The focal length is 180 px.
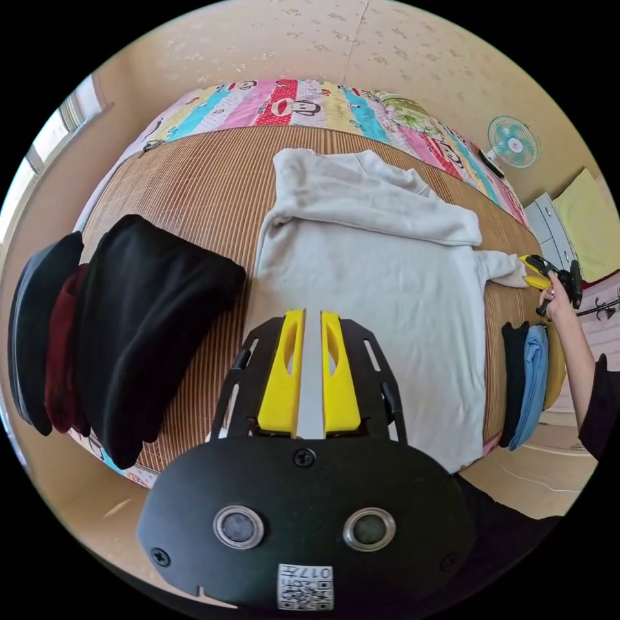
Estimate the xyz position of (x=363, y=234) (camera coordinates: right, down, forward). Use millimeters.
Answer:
(82, -136, 279)

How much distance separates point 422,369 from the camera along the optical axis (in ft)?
0.888

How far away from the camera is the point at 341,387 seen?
0.245 ft

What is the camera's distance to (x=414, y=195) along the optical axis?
0.968 feet

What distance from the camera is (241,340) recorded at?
9.11 inches

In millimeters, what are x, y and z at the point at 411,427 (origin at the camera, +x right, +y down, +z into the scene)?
(172, 193, 259)

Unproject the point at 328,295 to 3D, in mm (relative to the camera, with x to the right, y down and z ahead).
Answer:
(21, -30, 255)

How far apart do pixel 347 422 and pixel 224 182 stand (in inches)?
16.17

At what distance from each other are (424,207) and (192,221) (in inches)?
17.60

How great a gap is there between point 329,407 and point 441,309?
310 mm

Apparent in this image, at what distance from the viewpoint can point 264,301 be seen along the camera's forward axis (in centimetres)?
24.1

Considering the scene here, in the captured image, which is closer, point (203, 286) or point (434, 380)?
point (203, 286)

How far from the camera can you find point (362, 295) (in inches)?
10.31

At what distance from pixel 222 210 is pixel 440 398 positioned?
20.23 inches

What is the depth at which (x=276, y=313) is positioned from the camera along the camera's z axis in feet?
0.787

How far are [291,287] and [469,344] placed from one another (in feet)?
1.142

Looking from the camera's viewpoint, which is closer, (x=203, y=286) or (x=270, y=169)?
(x=203, y=286)

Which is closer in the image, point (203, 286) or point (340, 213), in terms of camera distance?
point (203, 286)

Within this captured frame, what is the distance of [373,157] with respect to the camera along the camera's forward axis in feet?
0.942

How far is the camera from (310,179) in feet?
0.861

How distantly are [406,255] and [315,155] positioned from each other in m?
0.253
